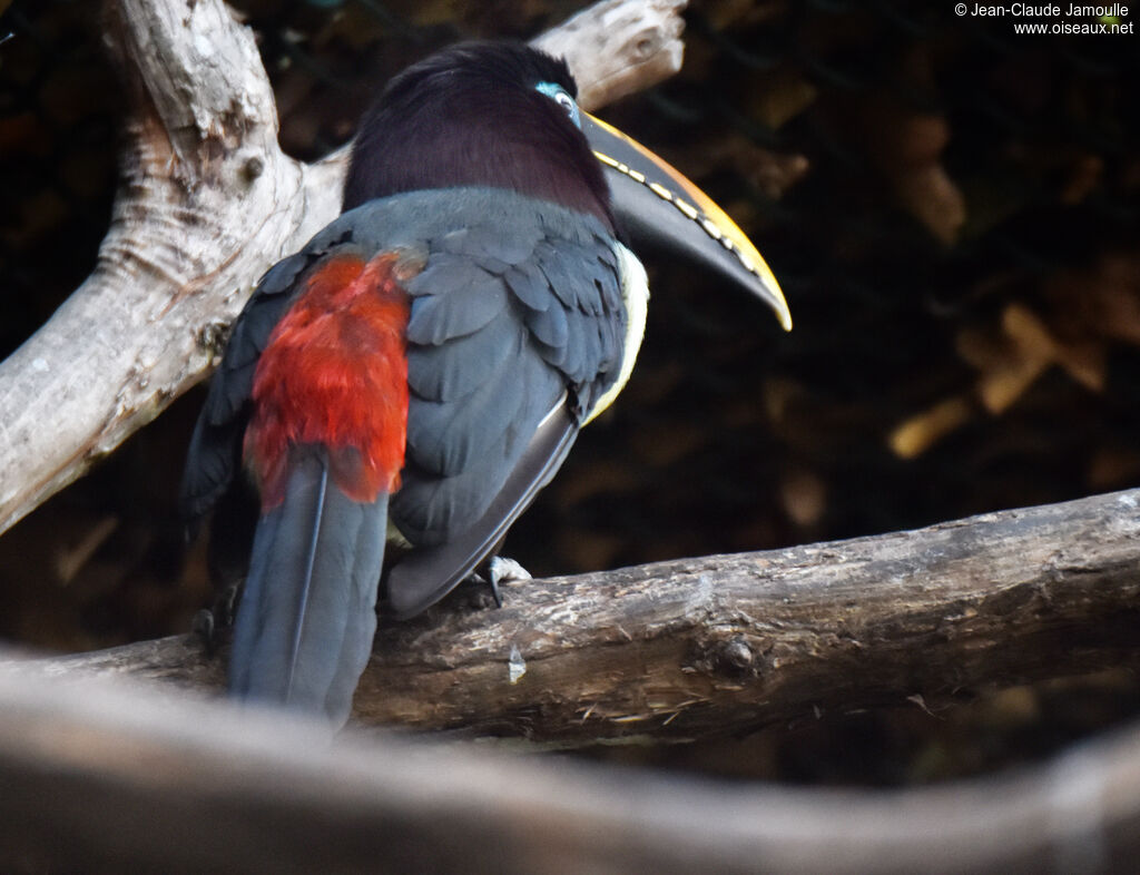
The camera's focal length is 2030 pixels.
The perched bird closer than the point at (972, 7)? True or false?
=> true
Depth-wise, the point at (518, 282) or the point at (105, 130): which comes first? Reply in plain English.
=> That's the point at (518, 282).
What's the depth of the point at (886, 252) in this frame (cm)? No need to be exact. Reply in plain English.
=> 91 cm, roughly.
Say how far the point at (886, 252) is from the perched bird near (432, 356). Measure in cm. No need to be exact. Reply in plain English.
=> Just about 32 cm.
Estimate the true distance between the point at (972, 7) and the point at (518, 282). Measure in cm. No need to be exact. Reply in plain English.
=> Just about 28 cm.
